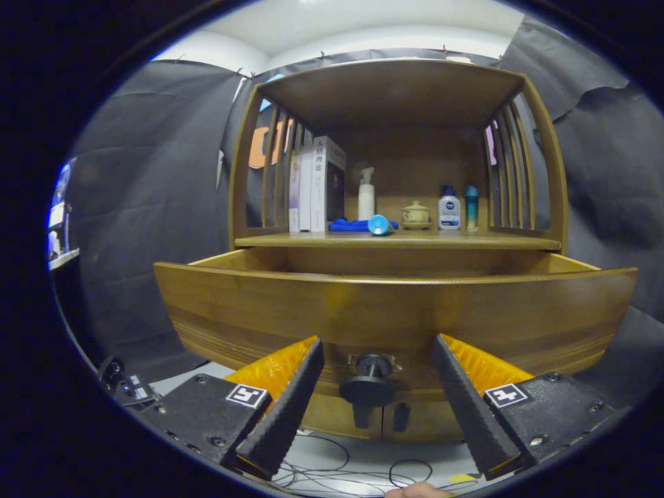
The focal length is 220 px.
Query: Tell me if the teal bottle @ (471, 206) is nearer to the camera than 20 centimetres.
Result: No
